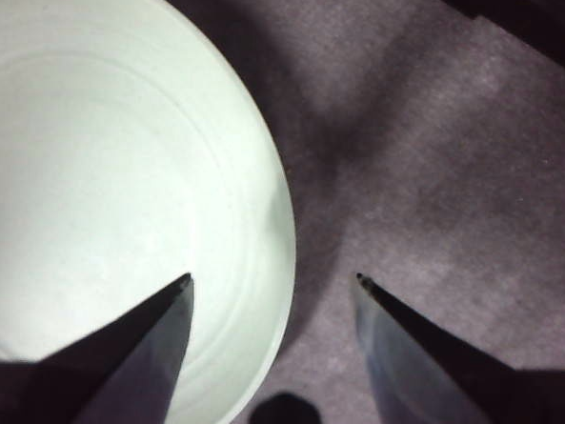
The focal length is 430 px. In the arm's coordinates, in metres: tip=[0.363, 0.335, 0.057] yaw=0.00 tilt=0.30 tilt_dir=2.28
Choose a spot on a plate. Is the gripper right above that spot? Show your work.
Plate: pixel (126, 171)
Going straight down, the gripper lands at: (289, 266)
Gap right in the picture ~ -0.073 m
Gap up in the picture ~ 0.030 m
Picture right, in the arm's axes = (cos(yaw), sin(yaw)) = (cos(0.00), sin(0.00)) = (1.000, 0.000)
Picture up, in the arm's axes = (-sin(yaw), cos(yaw)) = (0.000, 1.000)
Move = gap right * picture right + gap up * picture up = -0.073 * (1.000, 0.000) + 0.030 * (0.000, 1.000) = (-0.073, 0.030) m
Goal = tip + move = (0.363, 0.335) + (-0.073, 0.030) = (0.290, 0.365) m
Length of the move = sqrt((-0.073)**2 + 0.030**2) = 0.079 m
Lined up (within 0.02 m)? 0.079 >= 0.02, so no
